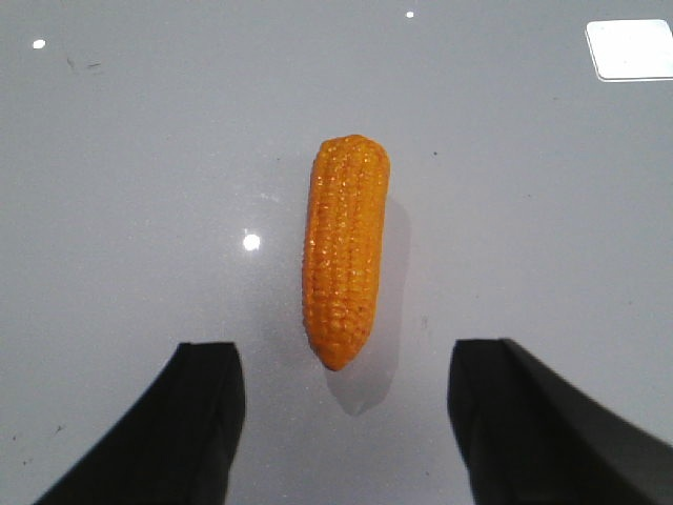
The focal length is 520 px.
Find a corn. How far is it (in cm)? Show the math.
Location: (351, 165)
Edges: (331, 368), (354, 135)
Span in the image = sqrt((354 - 331)**2 + (368 - 135)**2) = 234 px
Actual span ~ 13.3 cm
Distance = focal length * actual span / span in the image = 520 * 13.3 / 234 = 29.6 cm
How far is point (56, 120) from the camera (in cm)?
38.7
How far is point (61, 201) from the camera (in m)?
0.35
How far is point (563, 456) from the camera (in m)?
0.08
